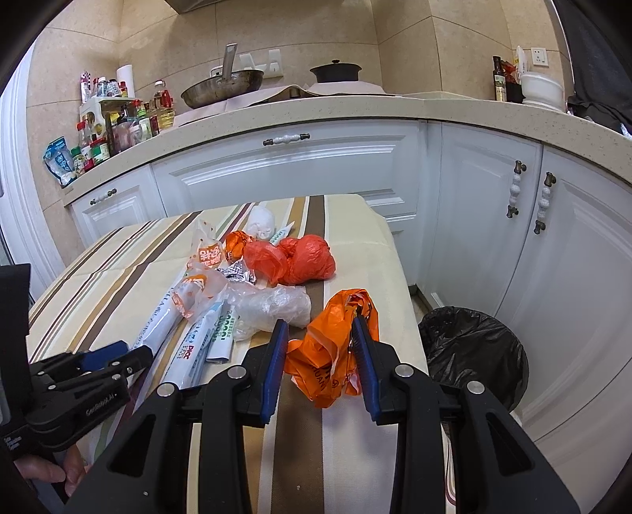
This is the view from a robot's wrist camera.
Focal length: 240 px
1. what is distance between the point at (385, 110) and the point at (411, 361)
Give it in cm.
62.8 centimetres
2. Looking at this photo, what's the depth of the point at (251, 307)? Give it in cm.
17.5 centimetres
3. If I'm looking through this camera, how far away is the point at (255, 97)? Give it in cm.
54.5 centimetres
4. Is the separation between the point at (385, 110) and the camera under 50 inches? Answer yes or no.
yes
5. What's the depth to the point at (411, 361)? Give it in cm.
16.4 centimetres
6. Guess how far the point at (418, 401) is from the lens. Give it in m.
0.060 metres
